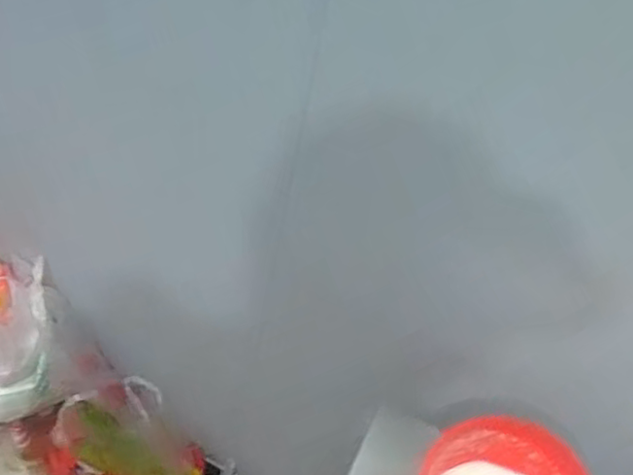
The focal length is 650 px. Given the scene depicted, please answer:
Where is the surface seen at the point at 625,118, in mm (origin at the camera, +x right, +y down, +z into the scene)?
(294, -112, 705)

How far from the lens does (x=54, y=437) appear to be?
3.719 ft

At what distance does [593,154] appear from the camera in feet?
2.402

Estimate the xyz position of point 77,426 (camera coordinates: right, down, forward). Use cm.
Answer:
(-43.3, 34.2, 109.9)

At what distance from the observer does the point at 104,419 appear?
3.654ft

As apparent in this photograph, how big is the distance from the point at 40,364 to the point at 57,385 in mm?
87

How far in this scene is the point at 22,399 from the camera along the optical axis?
99.4cm

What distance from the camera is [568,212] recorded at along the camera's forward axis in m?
0.776

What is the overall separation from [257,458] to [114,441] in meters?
0.280

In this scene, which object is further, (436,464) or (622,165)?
(622,165)

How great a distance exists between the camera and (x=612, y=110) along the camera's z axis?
70.3cm

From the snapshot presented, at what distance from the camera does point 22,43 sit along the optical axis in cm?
73.3

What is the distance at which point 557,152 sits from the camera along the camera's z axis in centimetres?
73.7

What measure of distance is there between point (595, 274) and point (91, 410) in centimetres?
81.7

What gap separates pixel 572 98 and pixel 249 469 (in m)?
0.892

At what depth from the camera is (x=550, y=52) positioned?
65.4 cm

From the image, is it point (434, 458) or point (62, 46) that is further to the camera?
point (62, 46)

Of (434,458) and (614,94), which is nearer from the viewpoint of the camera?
(434,458)

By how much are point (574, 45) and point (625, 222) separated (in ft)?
0.712

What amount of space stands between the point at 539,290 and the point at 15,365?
2.555ft

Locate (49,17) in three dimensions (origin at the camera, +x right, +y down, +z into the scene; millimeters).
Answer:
(-294, -240, 693)
